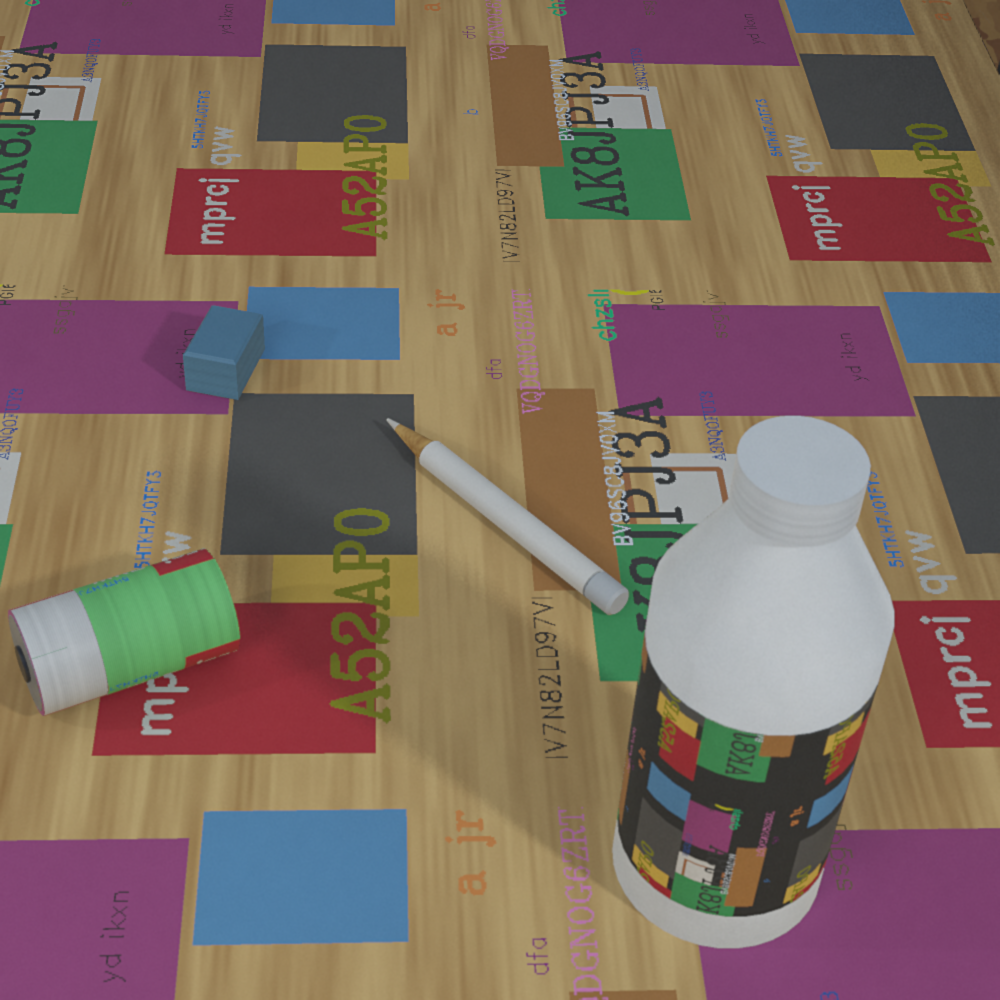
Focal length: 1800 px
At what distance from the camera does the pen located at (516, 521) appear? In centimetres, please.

59.3 centimetres

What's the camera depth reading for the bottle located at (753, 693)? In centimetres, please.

41.8 centimetres

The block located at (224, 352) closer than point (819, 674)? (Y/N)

N

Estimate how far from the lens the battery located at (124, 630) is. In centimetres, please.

52.4 centimetres

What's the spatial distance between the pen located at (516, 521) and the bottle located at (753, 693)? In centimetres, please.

18.7 centimetres

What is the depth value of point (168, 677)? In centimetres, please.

55.0 centimetres

